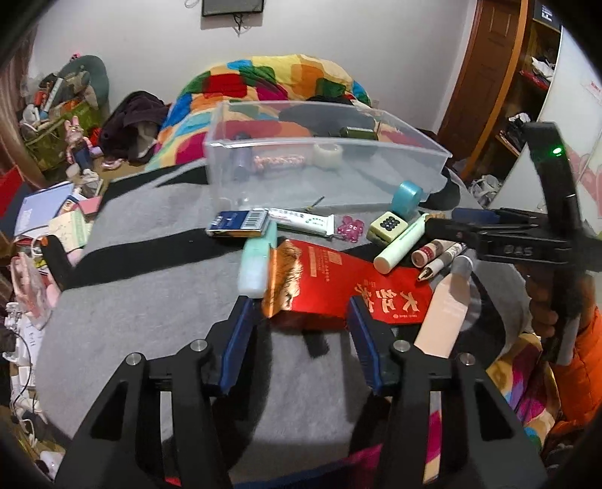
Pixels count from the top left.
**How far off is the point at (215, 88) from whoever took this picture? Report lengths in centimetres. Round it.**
Looks like 62 cm.

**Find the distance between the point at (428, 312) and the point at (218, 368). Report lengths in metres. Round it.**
Around 0.14 m.

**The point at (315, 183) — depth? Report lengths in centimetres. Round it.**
The point at (315, 183) sits about 20 cm away.

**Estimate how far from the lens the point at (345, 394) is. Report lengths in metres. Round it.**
I'd estimate 0.11 m.

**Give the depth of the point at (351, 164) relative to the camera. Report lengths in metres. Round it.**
Its depth is about 0.20 m.

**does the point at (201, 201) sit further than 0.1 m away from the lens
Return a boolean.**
True

